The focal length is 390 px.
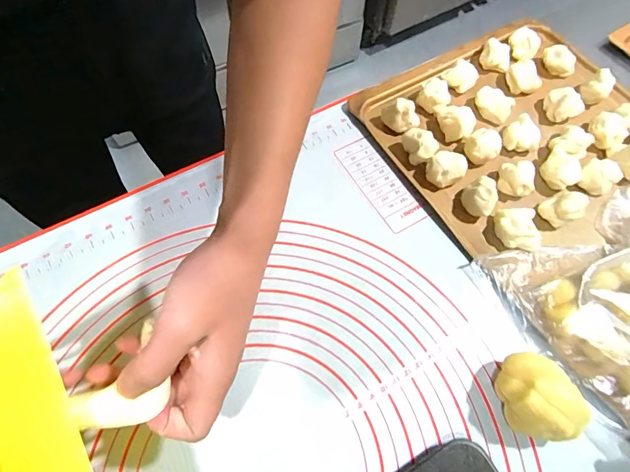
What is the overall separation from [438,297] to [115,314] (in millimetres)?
289

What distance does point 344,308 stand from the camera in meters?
0.358

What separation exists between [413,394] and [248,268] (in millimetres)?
184

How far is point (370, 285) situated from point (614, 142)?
30.6 cm

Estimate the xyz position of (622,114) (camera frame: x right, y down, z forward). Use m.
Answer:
(0.331, -0.130, 0.414)

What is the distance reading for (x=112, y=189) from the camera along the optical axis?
0.656 meters

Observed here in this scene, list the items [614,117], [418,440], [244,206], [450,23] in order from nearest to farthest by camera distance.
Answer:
1. [244,206]
2. [418,440]
3. [614,117]
4. [450,23]

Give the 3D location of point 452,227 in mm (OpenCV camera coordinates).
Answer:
(137, -9, 386)

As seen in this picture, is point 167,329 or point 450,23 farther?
point 450,23

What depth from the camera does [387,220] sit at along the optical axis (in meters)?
0.396

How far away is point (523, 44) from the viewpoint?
0.486 meters

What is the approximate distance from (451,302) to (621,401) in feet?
0.471

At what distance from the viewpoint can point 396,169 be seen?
418 millimetres

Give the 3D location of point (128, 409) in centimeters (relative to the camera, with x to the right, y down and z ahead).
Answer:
(-10.8, 10.0, 22.2)

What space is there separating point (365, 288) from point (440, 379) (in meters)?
0.100

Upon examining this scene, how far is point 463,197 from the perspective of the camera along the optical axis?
395 mm

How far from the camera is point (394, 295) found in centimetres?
36.1

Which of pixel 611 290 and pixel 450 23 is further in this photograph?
pixel 450 23

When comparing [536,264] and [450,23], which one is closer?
[536,264]

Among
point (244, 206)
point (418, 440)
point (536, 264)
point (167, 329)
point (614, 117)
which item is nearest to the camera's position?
point (167, 329)

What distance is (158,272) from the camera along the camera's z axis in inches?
14.11

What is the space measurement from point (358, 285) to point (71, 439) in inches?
9.58

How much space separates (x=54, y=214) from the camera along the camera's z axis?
594mm
